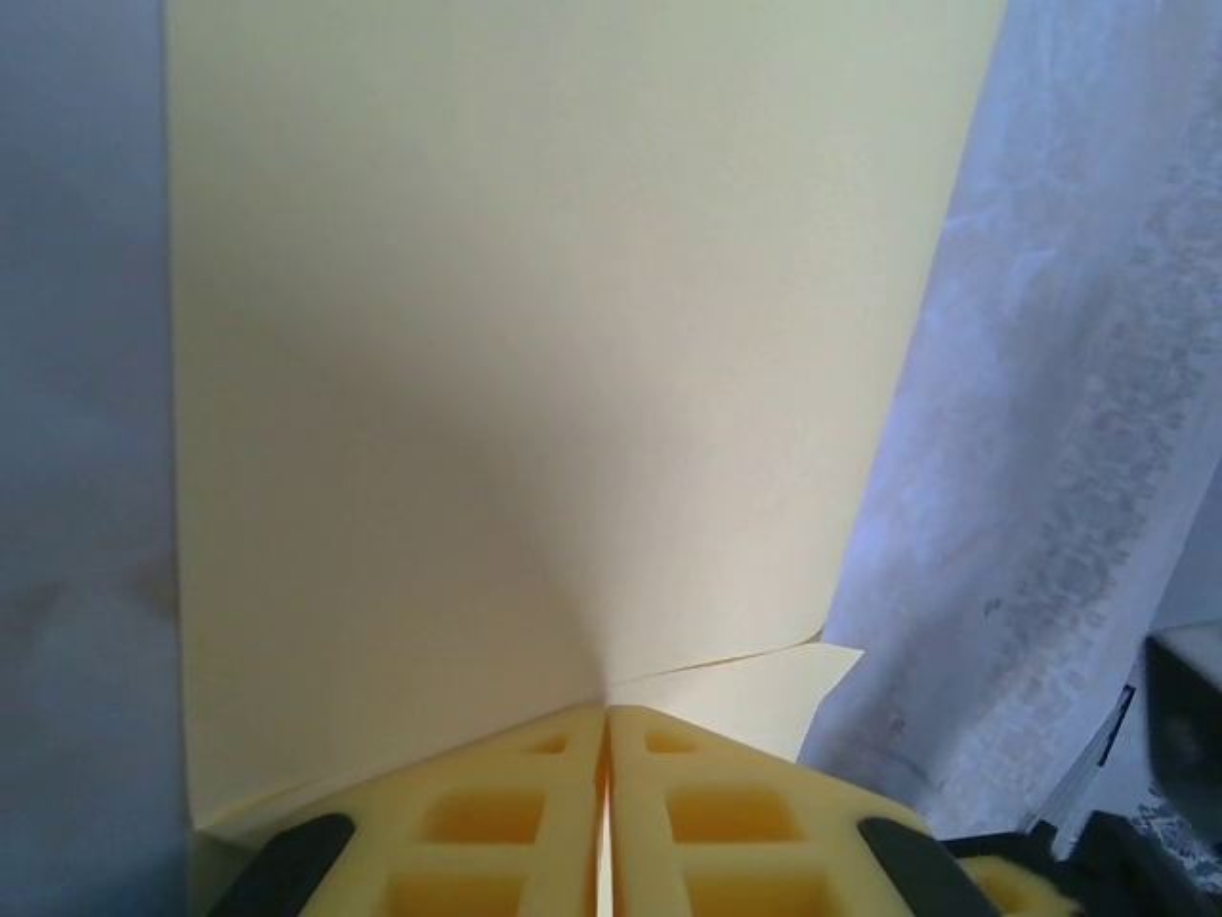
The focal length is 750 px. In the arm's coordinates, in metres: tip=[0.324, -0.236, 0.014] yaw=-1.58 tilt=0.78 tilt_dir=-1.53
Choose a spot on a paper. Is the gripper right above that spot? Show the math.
Paper: pixel (548, 285)
Where the gripper would land: (595, 732)
Gap right in the image ≈ -0.007 m
Gap up in the image ≈ 0.057 m
Image right, in the arm's axes = (cos(yaw), sin(yaw)) = (cos(-1.58), sin(-1.58)) = (-0.009, -1.000)
Image up, in the arm's axes = (-sin(yaw), cos(yaw)) = (1.000, -0.009)
Move = gap right · image right + gap up · image up = -0.007 · (-0.009, -1.000) + 0.057 · (1.000, -0.009) = (0.057, 0.006) m
New position = tip + move = (0.324, -0.236) + (0.057, 0.006) = (0.381, -0.230) m
Length of the move = √(0.057² + 0.006²) = 0.057 m
Lined up (within 0.02 m)? 0.057 ≥ 0.02, so no
